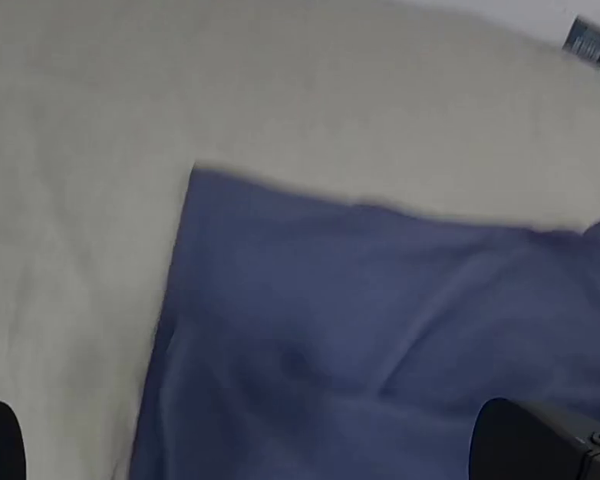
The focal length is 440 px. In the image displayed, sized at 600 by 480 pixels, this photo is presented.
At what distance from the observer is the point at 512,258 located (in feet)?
1.34

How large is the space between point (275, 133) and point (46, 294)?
0.889 ft

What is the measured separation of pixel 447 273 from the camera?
376 mm

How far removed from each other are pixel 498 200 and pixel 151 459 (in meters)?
0.42

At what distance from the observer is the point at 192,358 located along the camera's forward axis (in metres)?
0.27

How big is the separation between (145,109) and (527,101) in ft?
2.06

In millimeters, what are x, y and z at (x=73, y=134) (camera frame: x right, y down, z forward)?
(-211, -96, 360)

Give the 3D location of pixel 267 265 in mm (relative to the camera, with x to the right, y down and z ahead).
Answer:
(-25, 20, 332)

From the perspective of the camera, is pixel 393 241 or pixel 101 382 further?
pixel 393 241

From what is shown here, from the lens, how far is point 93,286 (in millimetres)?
281

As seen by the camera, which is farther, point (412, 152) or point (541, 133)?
point (541, 133)

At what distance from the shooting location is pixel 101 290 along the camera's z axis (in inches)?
11.06

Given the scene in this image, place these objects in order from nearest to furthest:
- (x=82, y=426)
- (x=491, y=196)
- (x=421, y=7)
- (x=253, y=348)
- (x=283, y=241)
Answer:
(x=82, y=426), (x=253, y=348), (x=283, y=241), (x=491, y=196), (x=421, y=7)

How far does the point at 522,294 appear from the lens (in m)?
0.38

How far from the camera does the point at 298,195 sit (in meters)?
0.39

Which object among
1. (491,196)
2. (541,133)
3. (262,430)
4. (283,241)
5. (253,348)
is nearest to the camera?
(262,430)

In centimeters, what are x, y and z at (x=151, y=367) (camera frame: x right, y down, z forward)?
(-9.2, 8.3, 25.9)

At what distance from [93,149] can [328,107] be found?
0.27 metres

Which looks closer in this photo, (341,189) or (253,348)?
(253,348)

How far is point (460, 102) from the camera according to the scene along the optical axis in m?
0.59

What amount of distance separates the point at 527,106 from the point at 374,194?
1.446 ft

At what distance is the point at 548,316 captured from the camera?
0.37 meters

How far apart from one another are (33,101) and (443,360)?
0.45 m
